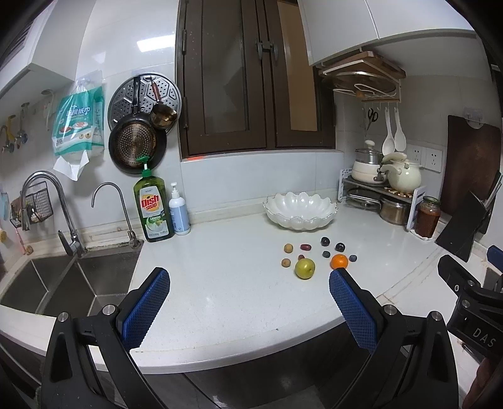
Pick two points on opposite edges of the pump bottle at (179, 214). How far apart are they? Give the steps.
Real span ≈ 18.8 cm
Endpoints: (173, 182), (183, 235)
Span in pixels = sqrt((183 - 173)^2 + (235 - 182)^2) = 54 px
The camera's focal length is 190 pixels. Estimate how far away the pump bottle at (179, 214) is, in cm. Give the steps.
Distance = focal length * real span / span in pixels = 190 * 18.8 / 54 = 66.1 cm
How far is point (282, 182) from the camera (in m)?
0.825
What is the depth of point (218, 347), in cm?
27.0
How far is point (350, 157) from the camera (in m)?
0.891
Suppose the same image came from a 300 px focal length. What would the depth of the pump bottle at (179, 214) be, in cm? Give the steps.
Distance = focal length * real span / span in pixels = 300 * 18.8 / 54 = 104.4 cm
